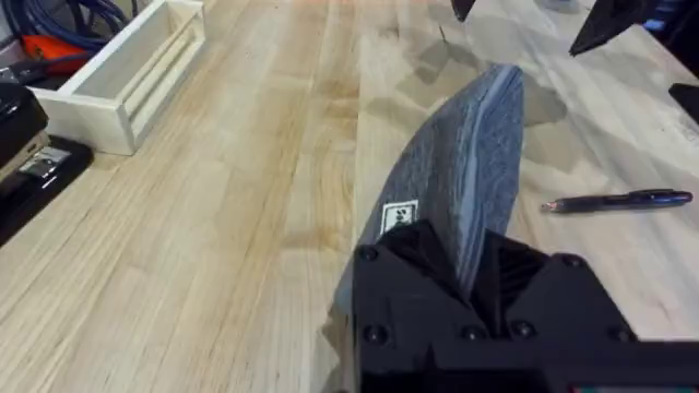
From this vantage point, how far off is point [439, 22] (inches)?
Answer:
I'd estimate 21.0 in.
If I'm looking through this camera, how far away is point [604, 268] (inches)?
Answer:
About 11.1 in.
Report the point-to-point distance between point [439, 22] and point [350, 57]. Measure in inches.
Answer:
Best guess: 6.9 in.
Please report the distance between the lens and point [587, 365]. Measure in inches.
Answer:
3.3 in, roughly.
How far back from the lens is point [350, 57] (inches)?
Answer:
Approximately 17.1 in.
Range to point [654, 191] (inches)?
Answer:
Its depth is about 13.2 in.
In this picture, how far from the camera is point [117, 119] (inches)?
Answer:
Maybe 10.5 in.
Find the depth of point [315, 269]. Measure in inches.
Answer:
9.8 in.
